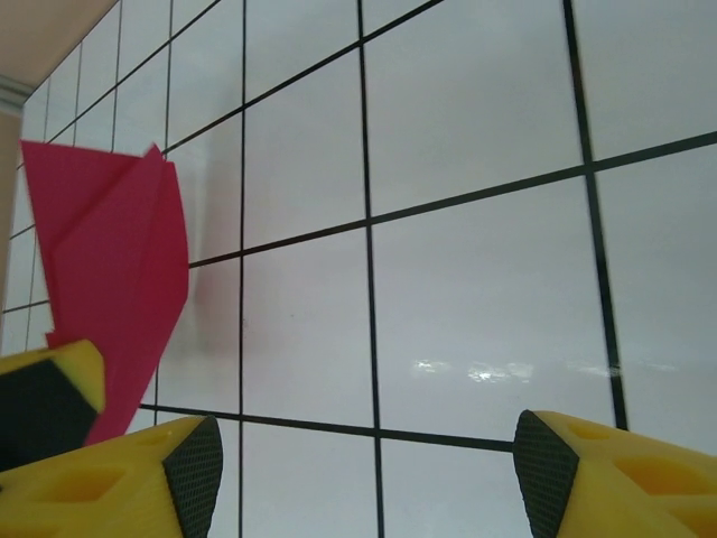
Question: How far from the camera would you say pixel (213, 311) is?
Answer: 29.1 cm.

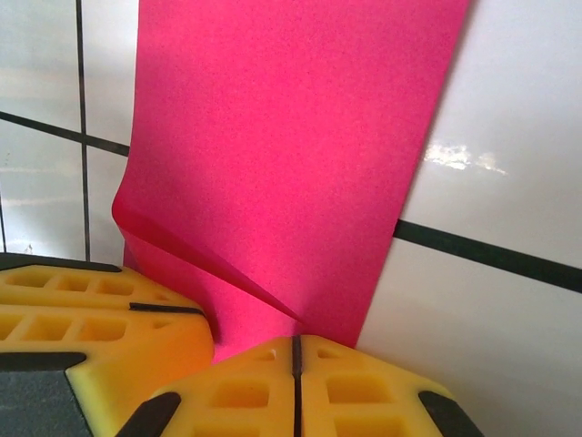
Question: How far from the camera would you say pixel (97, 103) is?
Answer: 13.1 cm.

